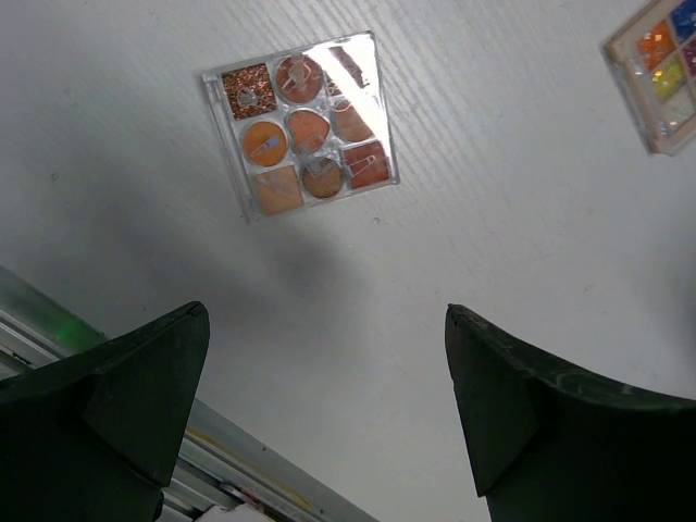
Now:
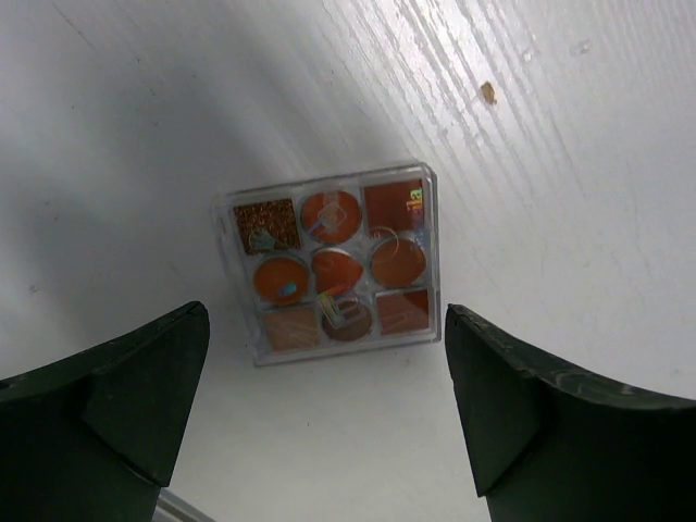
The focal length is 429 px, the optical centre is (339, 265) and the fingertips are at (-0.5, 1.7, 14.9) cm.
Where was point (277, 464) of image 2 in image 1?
[280, 337]
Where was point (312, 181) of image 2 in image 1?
[282, 51]
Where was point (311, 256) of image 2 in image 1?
[287, 115]
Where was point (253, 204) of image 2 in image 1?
[237, 70]
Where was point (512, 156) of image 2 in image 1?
[427, 24]
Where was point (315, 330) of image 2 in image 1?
[298, 187]
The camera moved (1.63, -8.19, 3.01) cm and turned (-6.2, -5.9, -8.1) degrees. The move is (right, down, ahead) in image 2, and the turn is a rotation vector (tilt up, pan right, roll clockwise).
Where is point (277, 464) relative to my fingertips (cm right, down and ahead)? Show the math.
In image 1: (280, 337)
Lens distortion: small
With the camera's turn undone = (280, 337) rotated by (6.2, 5.9, 8.1) degrees = (319, 284)
Disparity in y = 284 - 464 = -180 px
Pixels from centre = 284 - 265 = 19 px
Depth = (focal length · move down - pixels from centre · move ahead) / disparity = (429 · (-8.19) - 19 · 3.01) / (-180) = (-3513.51 - 57.19) / (-180) = -3570.7 / (-180) = 19.8 cm
Right of the camera = (x - centre x) · depth / focal length = (277 - 339) · 19.8 / 429 = -2.9 cm
Down from the camera = (y - centre y) · depth / focal length = (464 - 265) · 19.8 / 429 = 9.2 cm
Offset = (right, down, depth) - fingertips = (-2.9, 9.2, 19.8) - (-0.5, 1.7, 14.9) = (-2.4, 7.5, 4.9) cm
Is that point where the fingertips would close? no
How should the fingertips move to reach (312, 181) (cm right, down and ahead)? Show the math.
In image 1: (282, 51)
Lens distortion: small
With the camera's turn undone = (282, 51) rotated by (6.2, 5.9, 8.1) degrees = (360, -12)
Disparity in y = -12 - 181 = -193 px
Pixels from centre = -12 - 265 = -277 px
Depth = (focal length · move down - pixels from centre · move ahead) / disparity = (429 · (-8.19) - (-277) · 3.01) / (-193) = (-3513.51 - (-833.77)) / (-193) = -2679.74 / (-193) = 13.9 cm
Right of the camera = (x - centre x) · depth / focal length = (312 - 339) · 13.9 / 429 = -0.9 cm
Down from the camera = (y - centre y) · depth / focal length = (181 - 265) · 13.9 / 429 = -2.7 cm
Offset = (right, down, depth) - fingertips = (-0.9, -2.7, 13.9) - (-0.5, 1.7, 14.9) = (-0.4, -4.4, -1.0) cm
Is that point where the fingertips would close? no
